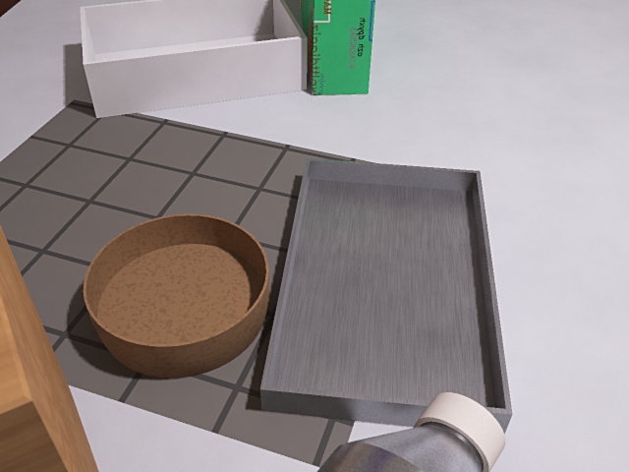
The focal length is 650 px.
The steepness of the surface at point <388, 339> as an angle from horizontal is 0°.
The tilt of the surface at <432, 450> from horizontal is 33°.
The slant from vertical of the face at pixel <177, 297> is 90°.
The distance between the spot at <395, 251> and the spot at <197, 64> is 0.197 meters.
